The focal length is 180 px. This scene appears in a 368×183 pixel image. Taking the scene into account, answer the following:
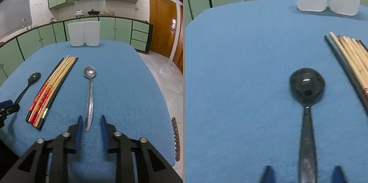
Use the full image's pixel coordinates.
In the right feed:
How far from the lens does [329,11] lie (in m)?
0.391

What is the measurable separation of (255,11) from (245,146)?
35.1 centimetres

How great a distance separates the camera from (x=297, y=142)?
141 mm

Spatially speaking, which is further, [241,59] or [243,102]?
[241,59]

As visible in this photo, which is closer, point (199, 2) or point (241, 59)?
point (241, 59)

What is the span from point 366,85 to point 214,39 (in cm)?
25.3

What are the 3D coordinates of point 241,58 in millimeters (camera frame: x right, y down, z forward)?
(-47, -45, 240)

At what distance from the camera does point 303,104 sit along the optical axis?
0.167 m

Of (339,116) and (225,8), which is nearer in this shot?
(339,116)

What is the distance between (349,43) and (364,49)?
0.084 feet

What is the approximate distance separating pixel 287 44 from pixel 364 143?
179 millimetres

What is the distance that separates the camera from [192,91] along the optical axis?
0.199 meters

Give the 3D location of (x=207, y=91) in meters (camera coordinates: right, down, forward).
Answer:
(-0.078, -0.003, 0.196)

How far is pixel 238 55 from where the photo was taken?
0.248 metres

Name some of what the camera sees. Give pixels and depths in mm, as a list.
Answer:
- black spoon [307,137]: 136 mm
- blue table [213,111]: 173 mm

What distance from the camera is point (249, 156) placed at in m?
0.134

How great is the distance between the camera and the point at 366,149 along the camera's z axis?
0.427 ft

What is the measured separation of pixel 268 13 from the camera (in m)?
0.379
